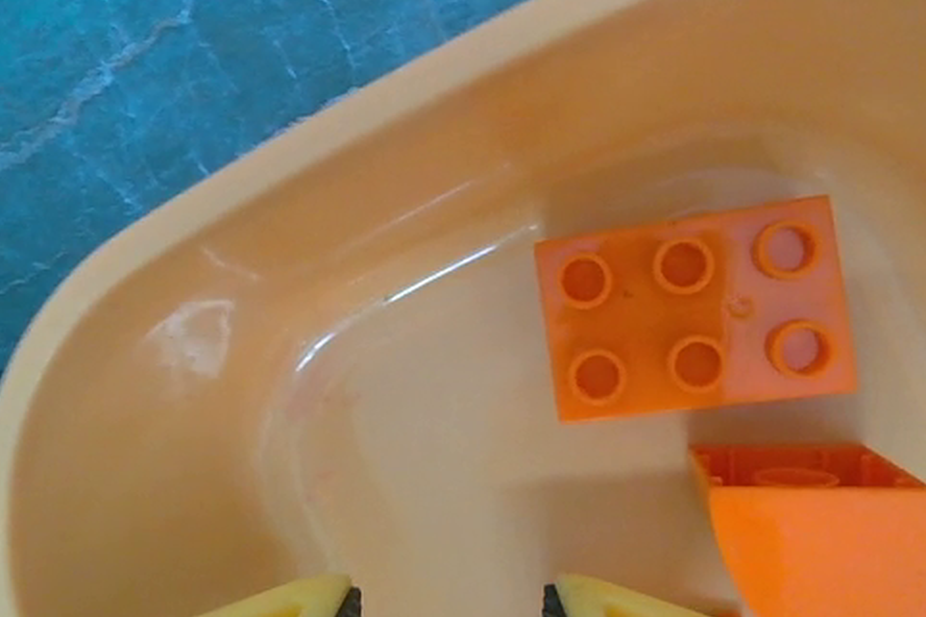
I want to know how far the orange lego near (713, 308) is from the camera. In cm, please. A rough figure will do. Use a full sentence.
The orange lego near (713, 308) sits 12 cm from the camera.

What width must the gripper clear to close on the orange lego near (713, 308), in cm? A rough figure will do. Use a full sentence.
The estimated width of the orange lego near (713, 308) is 3 cm.

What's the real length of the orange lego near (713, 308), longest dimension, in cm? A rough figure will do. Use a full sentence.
The estimate for the length of the orange lego near (713, 308) is 5 cm.

